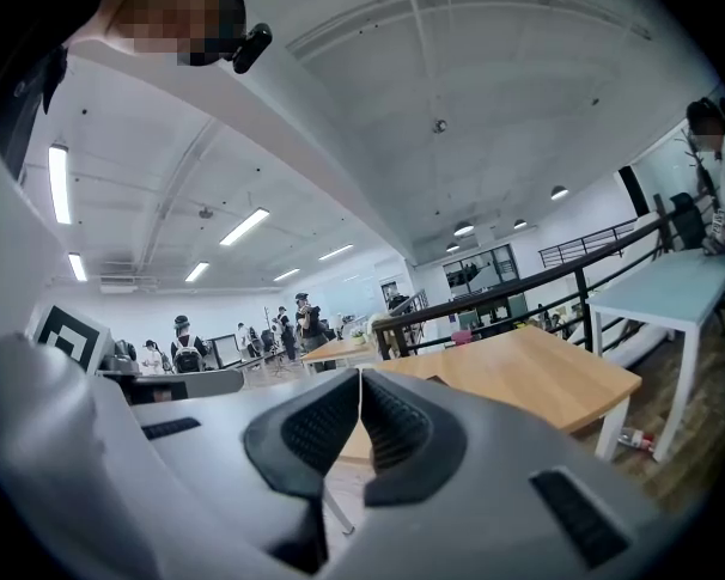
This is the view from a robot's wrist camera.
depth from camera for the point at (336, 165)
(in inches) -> 48.3 inches
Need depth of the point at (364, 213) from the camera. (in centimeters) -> 200.7 centimeters
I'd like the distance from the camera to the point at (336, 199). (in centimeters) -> 157.9 centimeters
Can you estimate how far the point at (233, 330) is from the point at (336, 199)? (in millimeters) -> 5745 millimeters
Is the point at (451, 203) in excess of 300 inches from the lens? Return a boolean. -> false
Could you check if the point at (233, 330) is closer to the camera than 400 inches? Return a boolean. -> true
